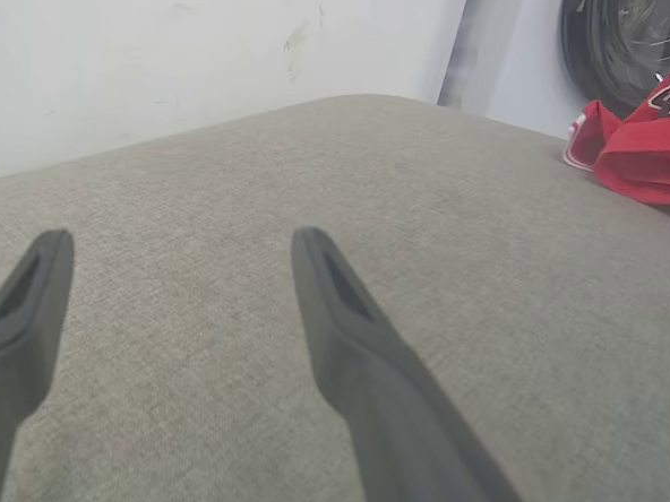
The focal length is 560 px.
Operator: Depth of point (650,44) from the viewer?
Robot: 952mm
Operator: Check whether point (40,39) lies at a greater depth than point (559,416).
Robot: yep
Operator: How far away does point (624,474) sit from the point where this was shot?
Robot: 195mm
Operator: What's the distance between point (624,474) and point (650,44)?
Robot: 938mm
Operator: What depth does the camera see point (628,48) at?
Robot: 967mm
Operator: How far is point (486,223) from where the picture was taken?
Robot: 334mm
Operator: How far away from the viewer does point (101,277) sit?
Robot: 215mm
